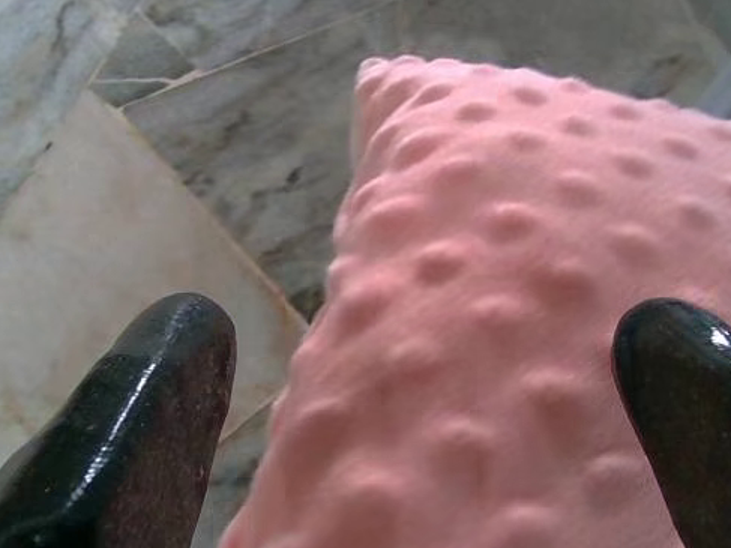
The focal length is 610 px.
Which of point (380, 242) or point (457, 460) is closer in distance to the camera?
point (457, 460)

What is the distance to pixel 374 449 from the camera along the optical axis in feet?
0.379

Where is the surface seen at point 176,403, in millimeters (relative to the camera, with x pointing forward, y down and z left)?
(75, 16, 23)

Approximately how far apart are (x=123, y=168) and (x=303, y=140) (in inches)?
6.98

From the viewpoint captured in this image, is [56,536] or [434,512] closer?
[56,536]

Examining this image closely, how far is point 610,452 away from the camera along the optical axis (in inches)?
4.37

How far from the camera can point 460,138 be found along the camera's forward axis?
165 millimetres

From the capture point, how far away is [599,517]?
0.105m

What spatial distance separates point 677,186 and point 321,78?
1.917 feet

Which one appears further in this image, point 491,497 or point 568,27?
point 568,27

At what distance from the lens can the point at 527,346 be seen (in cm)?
12.3

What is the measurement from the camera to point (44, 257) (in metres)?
0.518

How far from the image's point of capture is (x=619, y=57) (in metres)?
0.851

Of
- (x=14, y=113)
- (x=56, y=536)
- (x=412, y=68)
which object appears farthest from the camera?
(x=14, y=113)

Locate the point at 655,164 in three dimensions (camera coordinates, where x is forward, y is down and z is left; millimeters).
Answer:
(159, -29, -77)

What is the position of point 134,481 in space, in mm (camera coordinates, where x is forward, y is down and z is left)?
(63, 22, 24)

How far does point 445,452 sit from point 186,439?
2.02 inches

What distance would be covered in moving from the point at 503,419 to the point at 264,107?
586 millimetres

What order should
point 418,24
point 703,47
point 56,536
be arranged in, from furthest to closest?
1. point 703,47
2. point 418,24
3. point 56,536

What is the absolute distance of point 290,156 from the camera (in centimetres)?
62.3

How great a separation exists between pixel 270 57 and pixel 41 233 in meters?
0.313

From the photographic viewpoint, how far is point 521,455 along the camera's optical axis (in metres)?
0.111

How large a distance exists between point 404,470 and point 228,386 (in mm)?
36
